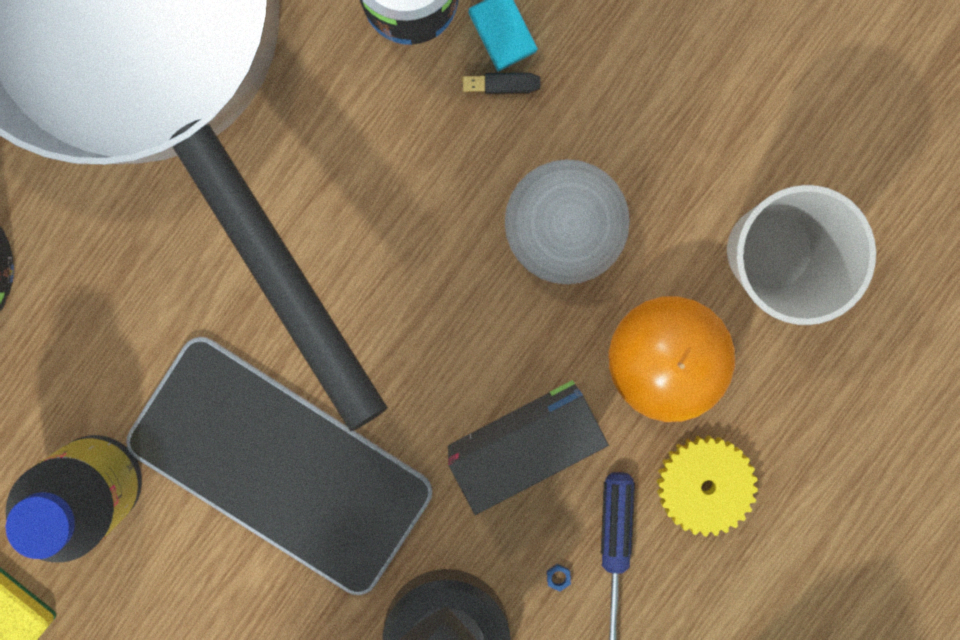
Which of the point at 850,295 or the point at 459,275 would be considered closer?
the point at 850,295

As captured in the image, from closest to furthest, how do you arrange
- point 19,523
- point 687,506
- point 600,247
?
point 19,523, point 600,247, point 687,506

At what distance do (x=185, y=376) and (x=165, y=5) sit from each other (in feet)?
0.667

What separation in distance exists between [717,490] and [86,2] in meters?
0.438

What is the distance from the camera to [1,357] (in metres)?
0.937

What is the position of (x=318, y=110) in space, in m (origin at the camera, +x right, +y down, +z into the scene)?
(-0.089, -0.116, 0.931)

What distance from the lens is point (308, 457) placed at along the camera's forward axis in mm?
936

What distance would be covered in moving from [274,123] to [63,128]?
115 mm

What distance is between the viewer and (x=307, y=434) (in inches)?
36.81

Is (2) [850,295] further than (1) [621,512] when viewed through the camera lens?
No

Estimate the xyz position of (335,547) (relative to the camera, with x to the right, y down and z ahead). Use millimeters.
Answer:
(-80, 127, 940)

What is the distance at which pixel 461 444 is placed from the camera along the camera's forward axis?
0.920m

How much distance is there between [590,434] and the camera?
0.873m

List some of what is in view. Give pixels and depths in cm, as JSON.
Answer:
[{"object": "nut", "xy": [560, 585], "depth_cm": 94.7}, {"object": "block", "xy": [502, 31], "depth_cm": 90.8}]

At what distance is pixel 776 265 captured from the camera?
3.079 ft

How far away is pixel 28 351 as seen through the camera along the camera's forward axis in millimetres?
937

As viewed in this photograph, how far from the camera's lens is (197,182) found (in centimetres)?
83.9

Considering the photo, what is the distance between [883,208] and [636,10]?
0.579ft
